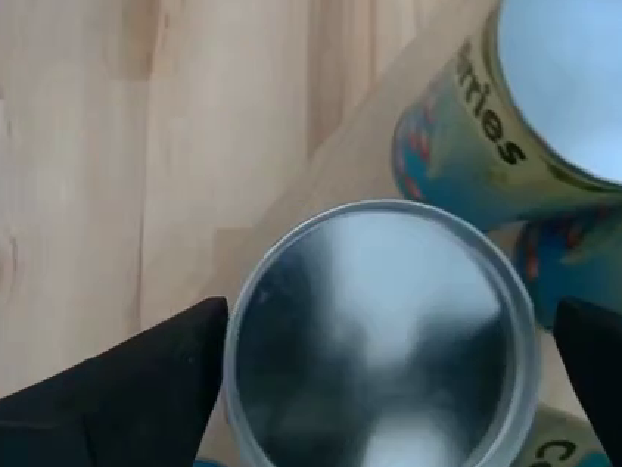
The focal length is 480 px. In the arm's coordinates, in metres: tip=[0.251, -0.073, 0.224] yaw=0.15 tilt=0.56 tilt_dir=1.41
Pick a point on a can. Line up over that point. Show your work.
Can: at (569, 114)
Spot straight below the gripper: (403, 315)
Error right in the picture ≈ 0.041 m
Error up in the picture ≈ 0.048 m
Picture right, in the arm's axes = (cos(yaw), sin(yaw)) = (cos(0.15), sin(0.15)) = (0.989, 0.149)
Picture up, in the arm's axes = (-sin(yaw), cos(yaw)) = (-0.149, 0.989)
Move = error right · picture right + error up · picture up = 0.041 · (0.989, 0.149) + 0.048 · (-0.149, 0.989) = (0.033, 0.054) m
New position = tip + move = (0.251, -0.073) + (0.033, 0.054) = (0.284, -0.019) m
Length of the move = √(0.033² + 0.054²) = 0.063 m
Lined up before moving (within 0.02 m)? 0.063 ≥ 0.02, so no
